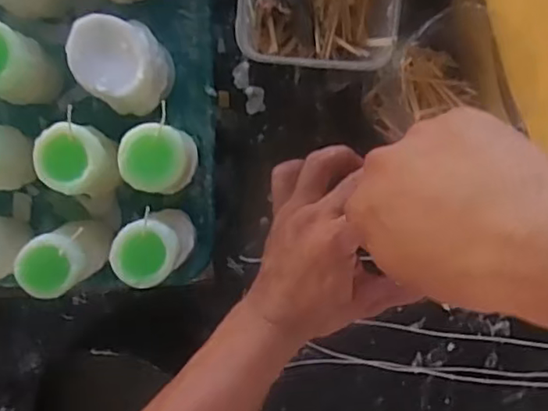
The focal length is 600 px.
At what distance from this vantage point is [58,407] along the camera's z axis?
48.55 inches

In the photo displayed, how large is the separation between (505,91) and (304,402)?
0.73m

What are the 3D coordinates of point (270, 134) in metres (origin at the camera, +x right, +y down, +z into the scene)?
(-0.004, -0.060, 0.518)

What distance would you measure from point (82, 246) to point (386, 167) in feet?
0.89

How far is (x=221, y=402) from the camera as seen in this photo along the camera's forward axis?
399mm

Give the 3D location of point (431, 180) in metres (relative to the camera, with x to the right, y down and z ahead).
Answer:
(0.071, -0.011, 0.281)

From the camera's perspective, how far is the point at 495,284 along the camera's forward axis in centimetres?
25.0

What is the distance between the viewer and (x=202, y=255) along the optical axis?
0.55 m

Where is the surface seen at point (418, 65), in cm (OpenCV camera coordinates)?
(11.5, -11.2, 49.8)

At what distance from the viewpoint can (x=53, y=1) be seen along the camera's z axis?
1.668ft

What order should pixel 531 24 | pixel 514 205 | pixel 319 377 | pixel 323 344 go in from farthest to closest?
pixel 319 377 > pixel 323 344 > pixel 531 24 > pixel 514 205

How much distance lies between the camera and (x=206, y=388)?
1.311 ft

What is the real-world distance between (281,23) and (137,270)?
22.4cm

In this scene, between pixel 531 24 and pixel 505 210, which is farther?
pixel 531 24

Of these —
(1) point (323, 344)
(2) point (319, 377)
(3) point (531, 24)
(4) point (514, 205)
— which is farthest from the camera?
(2) point (319, 377)

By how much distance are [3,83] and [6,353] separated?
41.42 inches

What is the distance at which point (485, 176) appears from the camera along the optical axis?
0.27 m

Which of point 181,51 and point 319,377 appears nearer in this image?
point 181,51

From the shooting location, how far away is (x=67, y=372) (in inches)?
48.94

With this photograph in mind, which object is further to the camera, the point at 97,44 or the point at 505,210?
the point at 97,44

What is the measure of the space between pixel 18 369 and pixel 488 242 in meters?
1.34

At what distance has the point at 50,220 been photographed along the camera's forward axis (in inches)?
22.73

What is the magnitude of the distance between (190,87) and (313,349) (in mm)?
261
